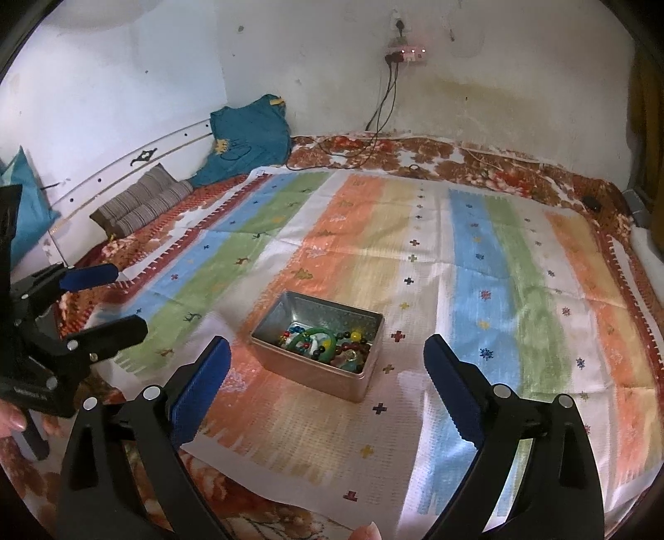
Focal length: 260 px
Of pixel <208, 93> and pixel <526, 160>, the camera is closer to pixel <526, 160>.
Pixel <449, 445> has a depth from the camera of 0.213 m.
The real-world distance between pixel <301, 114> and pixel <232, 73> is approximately 0.517 m.
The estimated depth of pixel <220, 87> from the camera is 1.044 m.
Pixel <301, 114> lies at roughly 1.071 m from the camera.
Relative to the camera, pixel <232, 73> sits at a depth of 1.012 m.
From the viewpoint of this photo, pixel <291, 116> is 1.096 m away.
